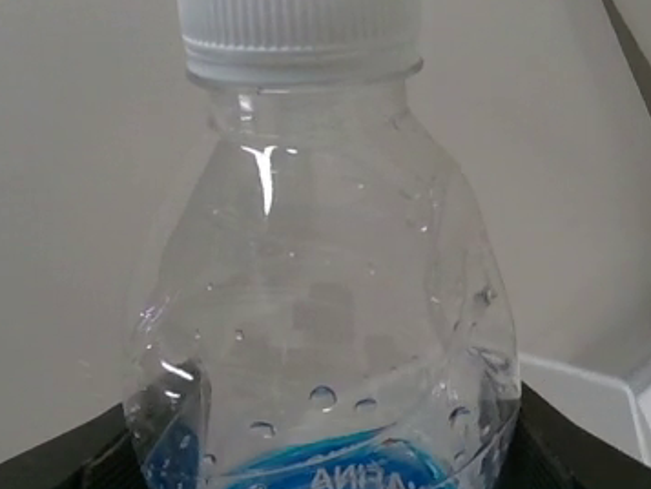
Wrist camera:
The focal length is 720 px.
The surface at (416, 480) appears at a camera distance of 0.095 metres.
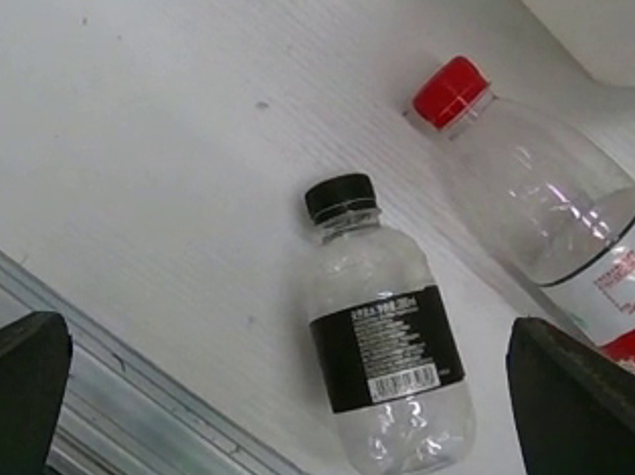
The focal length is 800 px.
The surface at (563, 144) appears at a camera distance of 0.354 metres.
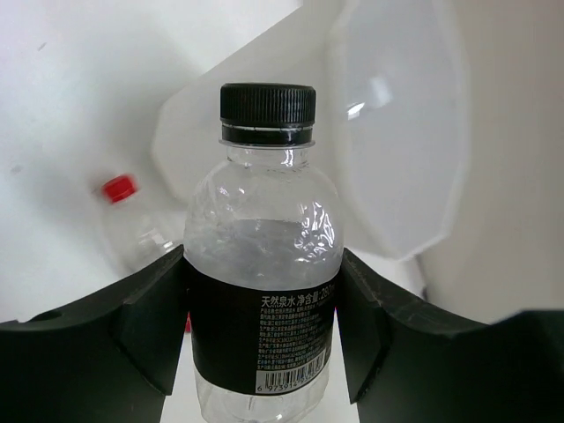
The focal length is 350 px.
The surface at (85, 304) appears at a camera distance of 0.084 metres.
